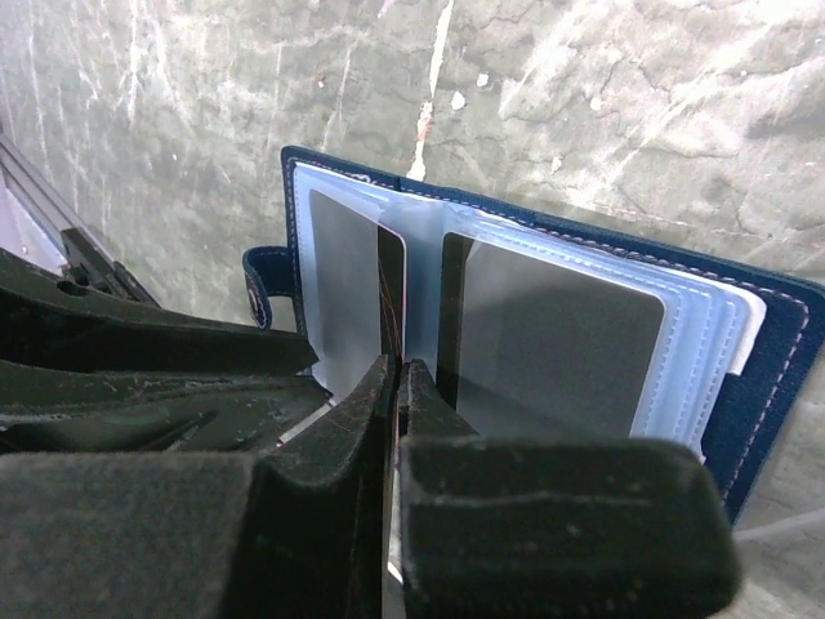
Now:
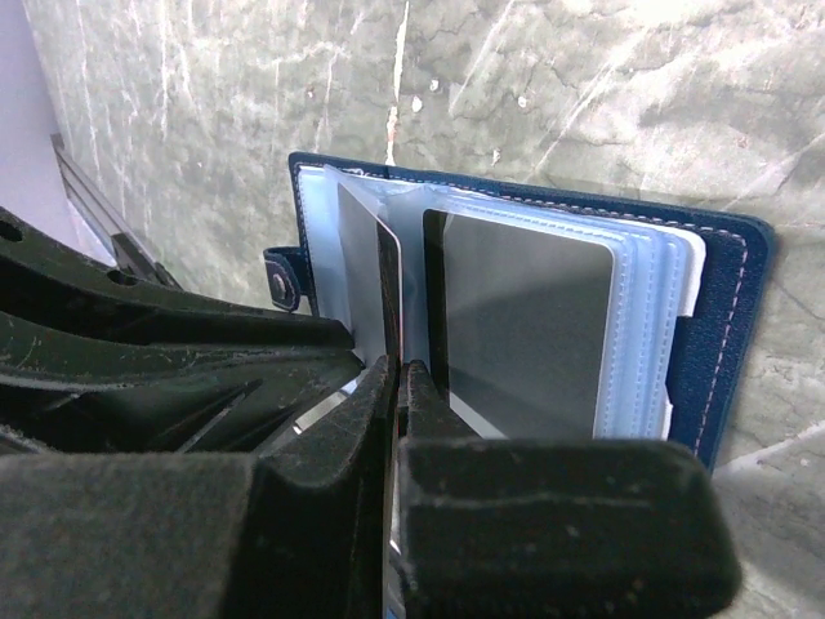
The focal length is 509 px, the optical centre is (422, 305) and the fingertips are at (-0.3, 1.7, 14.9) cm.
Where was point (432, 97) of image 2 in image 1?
[479, 94]
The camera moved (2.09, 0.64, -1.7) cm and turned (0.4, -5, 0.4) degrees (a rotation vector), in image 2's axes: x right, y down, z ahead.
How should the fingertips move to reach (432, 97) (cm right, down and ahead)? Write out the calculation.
Same point in image 1: (479, 94)
Lens distortion: small
Corrected for the turn = (479, 94) rotated by (-0.4, 5, -0.4) degrees = (523, 95)
Shift in x = 523 - 432 = 91 px
Pixels from centre = 523 - 422 = 101 px
Depth = (focal length * move right - pixels from centre * move ahead) / shift = (509 * 2.09 - 101 * (-1.7)) / 91 = (1063.81 - (-171.7)) / 91 = 1235.51 / 91 = 13.6 cm
Right of the camera = (x - centre x) * depth / focal length = (432 - 422) * 13.6 / 509 = 0.3 cm
Down from the camera = (y - centre y) * depth / focal length = (97 - 305) * 13.6 / 509 = -5.6 cm
Offset = (right, down, depth) - fingertips = (0.3, -5.6, 13.6) - (-0.3, 1.7, 14.9) = (0.6, -7.3, -1.3) cm
Between the fingers? no
